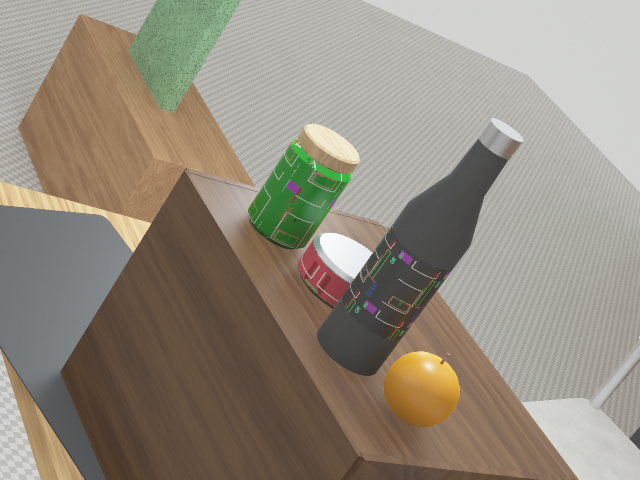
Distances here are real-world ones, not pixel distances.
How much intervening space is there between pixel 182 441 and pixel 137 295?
0.164m

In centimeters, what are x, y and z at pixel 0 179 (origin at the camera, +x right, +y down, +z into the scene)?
(-77.3, -14.6, 314.6)

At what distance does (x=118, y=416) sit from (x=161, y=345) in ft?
0.282

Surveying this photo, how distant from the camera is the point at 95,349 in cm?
125.3

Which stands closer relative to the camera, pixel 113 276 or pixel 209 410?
pixel 209 410

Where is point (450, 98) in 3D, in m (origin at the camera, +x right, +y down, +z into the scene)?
(0.617, -0.669, 6.145)

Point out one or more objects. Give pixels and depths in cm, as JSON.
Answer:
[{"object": "jar", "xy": [303, 187], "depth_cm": 114.5}]

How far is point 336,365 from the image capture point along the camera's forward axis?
1.052 meters

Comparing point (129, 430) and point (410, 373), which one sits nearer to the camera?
point (410, 373)

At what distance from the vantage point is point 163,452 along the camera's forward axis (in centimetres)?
113.8

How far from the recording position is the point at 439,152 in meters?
5.339

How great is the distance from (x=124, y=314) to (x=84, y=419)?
11.1 cm

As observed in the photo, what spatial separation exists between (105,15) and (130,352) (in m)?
3.425

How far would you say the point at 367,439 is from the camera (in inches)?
38.70

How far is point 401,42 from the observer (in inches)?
256.11

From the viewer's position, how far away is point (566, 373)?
163.38 inches

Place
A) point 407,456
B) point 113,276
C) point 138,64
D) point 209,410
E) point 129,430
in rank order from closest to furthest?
point 407,456, point 209,410, point 129,430, point 113,276, point 138,64

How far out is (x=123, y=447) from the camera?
46.69 inches
